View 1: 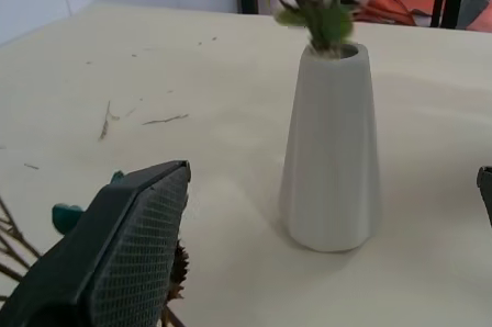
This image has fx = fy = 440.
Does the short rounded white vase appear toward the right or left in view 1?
Right.
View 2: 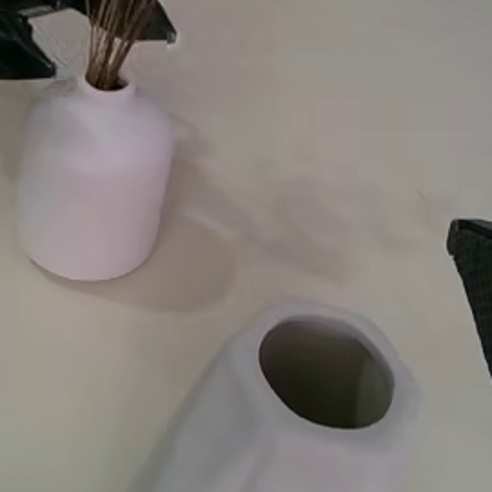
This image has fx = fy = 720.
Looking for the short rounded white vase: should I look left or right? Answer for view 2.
Left.
